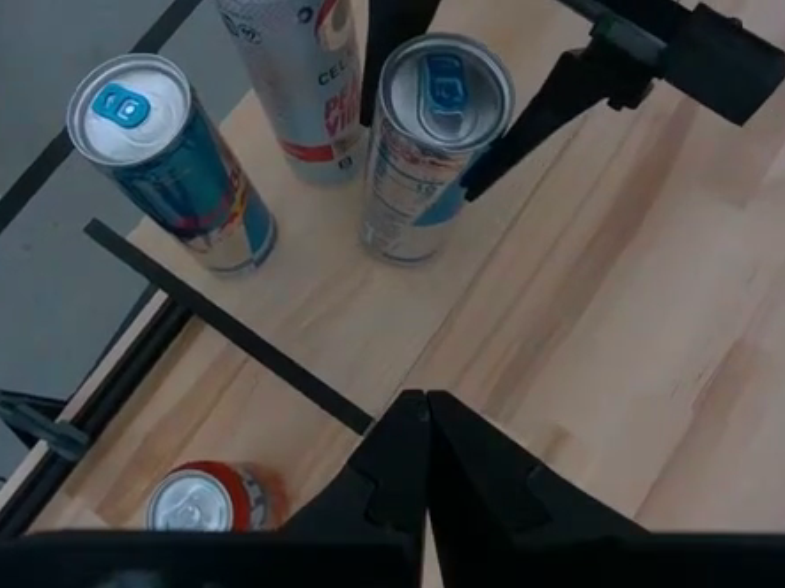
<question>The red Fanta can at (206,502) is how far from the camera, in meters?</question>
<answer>Roughly 0.339 meters from the viewpoint.</answer>
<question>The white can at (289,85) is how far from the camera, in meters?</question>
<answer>Roughly 0.268 meters from the viewpoint.</answer>
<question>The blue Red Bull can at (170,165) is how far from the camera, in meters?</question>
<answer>Roughly 0.231 meters from the viewpoint.</answer>
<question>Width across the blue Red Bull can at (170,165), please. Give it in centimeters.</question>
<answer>It's about 5.0 centimeters across.</answer>
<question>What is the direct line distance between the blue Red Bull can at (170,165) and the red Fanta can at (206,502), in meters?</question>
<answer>I get 0.203 meters.</answer>
